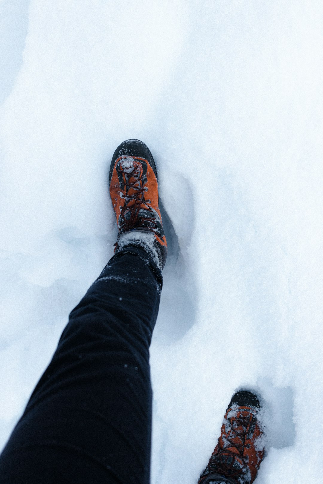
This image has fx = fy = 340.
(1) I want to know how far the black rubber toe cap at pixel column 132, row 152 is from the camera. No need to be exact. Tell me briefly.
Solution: It's about 30 inches away.
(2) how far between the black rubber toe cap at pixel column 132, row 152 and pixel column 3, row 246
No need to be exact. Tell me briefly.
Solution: Roughly 14 inches in a straight line.
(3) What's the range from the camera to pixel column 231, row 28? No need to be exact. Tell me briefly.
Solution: 27 inches from the camera.
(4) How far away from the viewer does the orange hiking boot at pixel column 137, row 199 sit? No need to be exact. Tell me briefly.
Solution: I'd estimate 31 inches.
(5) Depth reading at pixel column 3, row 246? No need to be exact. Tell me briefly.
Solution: 29 inches from the camera.
